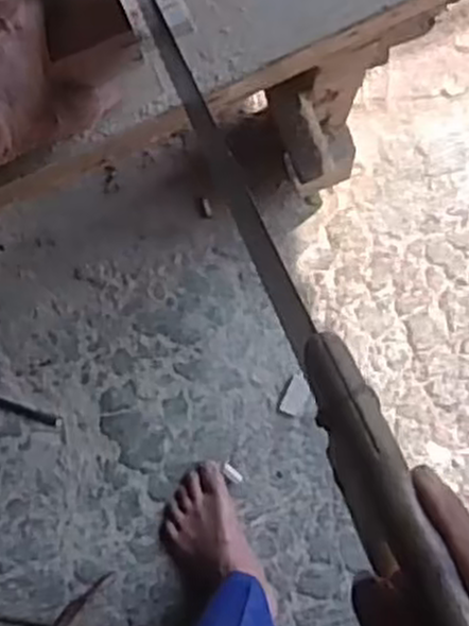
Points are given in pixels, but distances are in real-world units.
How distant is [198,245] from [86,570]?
0.496 meters

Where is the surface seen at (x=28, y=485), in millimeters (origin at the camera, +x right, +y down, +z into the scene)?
(-302, 252, 1214)

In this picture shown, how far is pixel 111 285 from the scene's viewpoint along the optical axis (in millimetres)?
1209

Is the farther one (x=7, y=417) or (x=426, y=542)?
(x=7, y=417)

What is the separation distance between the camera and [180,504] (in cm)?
120.1

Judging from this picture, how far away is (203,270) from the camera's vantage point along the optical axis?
1.214 meters

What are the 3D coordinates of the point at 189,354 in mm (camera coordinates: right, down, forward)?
(-66, 61, 1218)

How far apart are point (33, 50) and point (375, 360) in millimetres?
857

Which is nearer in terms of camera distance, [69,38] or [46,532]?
[69,38]

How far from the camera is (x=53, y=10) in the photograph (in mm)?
476

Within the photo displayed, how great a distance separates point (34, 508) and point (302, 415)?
413 mm

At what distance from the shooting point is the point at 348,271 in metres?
1.228

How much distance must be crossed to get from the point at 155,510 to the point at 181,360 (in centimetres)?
22.1

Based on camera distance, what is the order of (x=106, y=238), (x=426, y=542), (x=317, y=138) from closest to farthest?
(x=426, y=542) → (x=317, y=138) → (x=106, y=238)

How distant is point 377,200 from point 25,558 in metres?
0.723

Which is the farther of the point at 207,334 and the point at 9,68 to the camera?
the point at 207,334

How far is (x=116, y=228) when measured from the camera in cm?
120.2

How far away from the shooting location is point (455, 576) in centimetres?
34.2

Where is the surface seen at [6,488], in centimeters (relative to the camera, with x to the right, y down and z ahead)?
(-33.3, 25.7, 121.3)

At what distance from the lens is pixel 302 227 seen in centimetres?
122.3

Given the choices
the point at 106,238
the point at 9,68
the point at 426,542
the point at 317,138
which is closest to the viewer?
the point at 426,542

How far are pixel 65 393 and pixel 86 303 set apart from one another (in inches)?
5.30

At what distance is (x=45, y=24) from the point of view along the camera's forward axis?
1.549 feet
